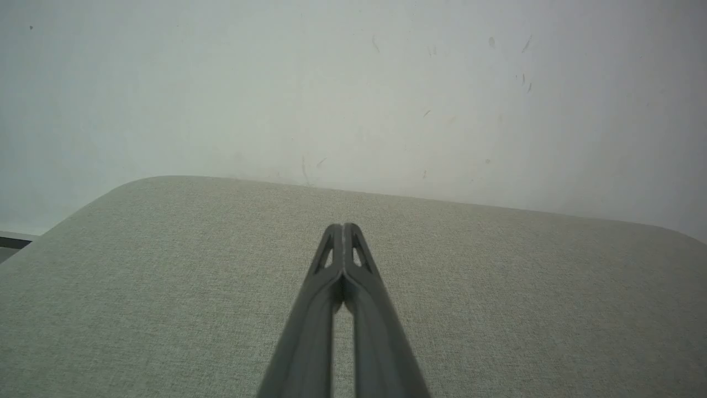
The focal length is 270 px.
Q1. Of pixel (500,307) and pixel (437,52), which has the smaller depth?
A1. pixel (500,307)

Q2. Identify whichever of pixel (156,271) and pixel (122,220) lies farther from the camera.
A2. pixel (122,220)

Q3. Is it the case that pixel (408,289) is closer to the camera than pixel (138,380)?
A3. Nope.

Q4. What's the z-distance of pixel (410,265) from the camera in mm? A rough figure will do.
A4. 292

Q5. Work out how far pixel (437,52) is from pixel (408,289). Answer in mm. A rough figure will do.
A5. 413

